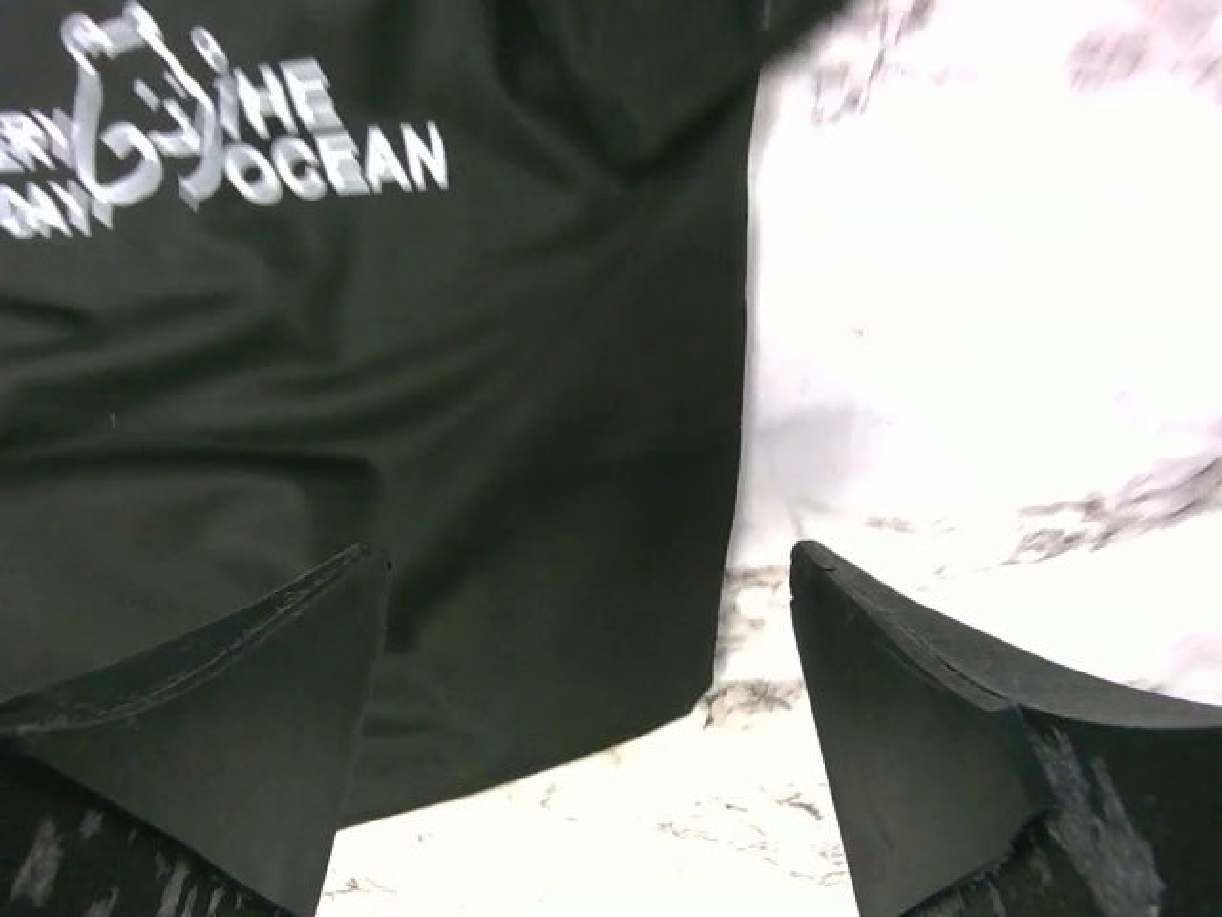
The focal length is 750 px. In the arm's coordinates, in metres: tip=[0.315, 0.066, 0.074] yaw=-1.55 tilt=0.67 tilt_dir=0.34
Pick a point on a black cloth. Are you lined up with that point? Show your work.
Black cloth: at (367, 272)
Going straight down, the gripper lands at: (644, 488)
Gap right in the picture ≈ -0.074 m
Gap up in the picture ≈ 0.058 m
Picture right, in the arm's axes = (cos(yaw), sin(yaw)) = (cos(-1.55), sin(-1.55)) = (0.021, -1.000)
Picture up, in the arm's axes = (-sin(yaw), cos(yaw)) = (1.000, 0.021)
Move = gap right × picture right + gap up × picture up = -0.074 × (0.021, -1.000) + 0.058 × (1.000, 0.021) = (0.056, 0.075) m
Goal = tip + move = (0.315, 0.066) + (0.056, 0.075) = (0.371, 0.141) m
Distance to move = √(0.056² + 0.075²) = 0.094 m
Lined up (within 0.02 m)? 0.094 ≥ 0.02, so no
